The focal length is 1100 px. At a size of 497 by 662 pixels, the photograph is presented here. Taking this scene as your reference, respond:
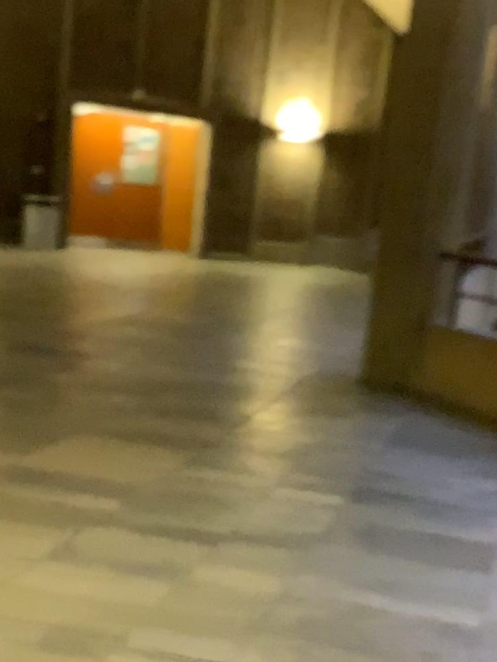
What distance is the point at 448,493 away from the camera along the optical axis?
14.5 feet

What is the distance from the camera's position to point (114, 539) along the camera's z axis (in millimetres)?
3539

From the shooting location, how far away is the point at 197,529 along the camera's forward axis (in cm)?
370

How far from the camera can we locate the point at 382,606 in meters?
3.15

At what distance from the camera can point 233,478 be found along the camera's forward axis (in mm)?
4345
